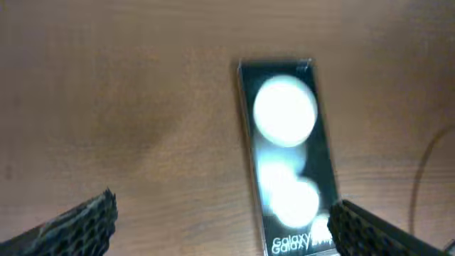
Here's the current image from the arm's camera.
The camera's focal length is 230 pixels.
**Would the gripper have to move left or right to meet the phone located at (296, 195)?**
It's right for the phone located at (296, 195).

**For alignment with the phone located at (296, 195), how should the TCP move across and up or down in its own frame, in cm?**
The gripper should go 5.6 centimetres right and 5.8 centimetres down.

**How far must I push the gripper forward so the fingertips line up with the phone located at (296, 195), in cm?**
That'd be 7.3 centimetres.

